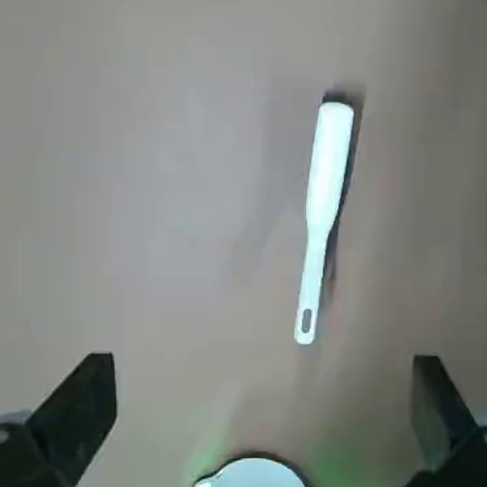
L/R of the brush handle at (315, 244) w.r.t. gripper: right
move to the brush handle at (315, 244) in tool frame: right by 2.6 cm, down by 5.4 cm, forward by 42.5 cm
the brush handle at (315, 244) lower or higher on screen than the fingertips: higher
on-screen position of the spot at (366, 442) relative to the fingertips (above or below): below
